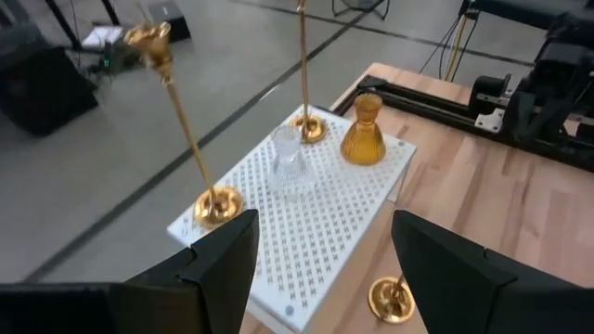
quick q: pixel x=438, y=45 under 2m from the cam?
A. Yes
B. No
B.
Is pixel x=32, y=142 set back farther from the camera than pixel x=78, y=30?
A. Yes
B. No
B.
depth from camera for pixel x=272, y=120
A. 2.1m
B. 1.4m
A.
